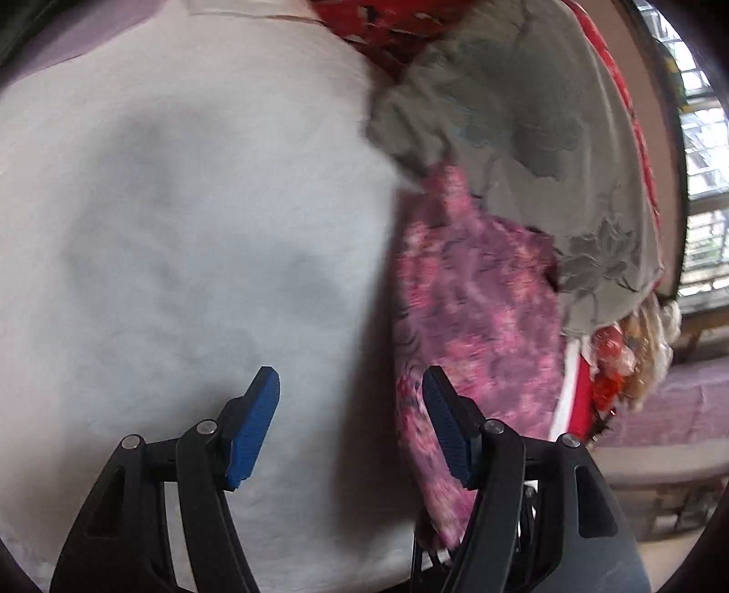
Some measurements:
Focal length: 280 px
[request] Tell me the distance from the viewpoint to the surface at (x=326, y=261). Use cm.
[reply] 16.5
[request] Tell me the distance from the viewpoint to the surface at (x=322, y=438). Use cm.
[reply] 14.8
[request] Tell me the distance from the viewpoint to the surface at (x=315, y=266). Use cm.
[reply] 16.0
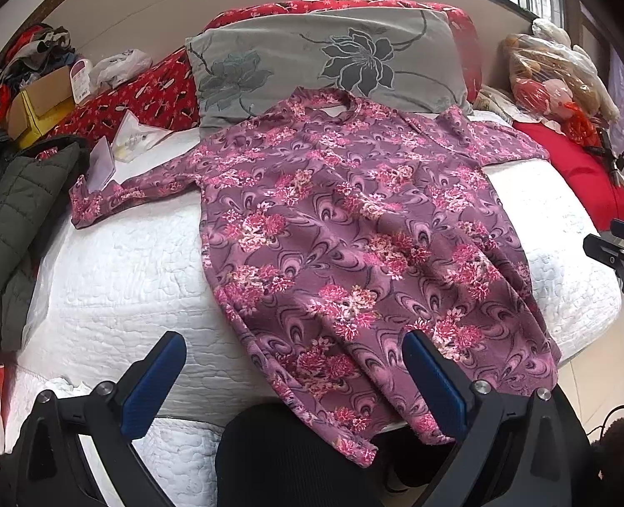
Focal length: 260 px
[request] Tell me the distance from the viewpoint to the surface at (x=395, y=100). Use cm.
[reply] 43.5
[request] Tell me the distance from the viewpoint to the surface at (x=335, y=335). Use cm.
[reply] 18.7
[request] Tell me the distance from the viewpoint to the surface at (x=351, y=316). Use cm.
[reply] 19.5
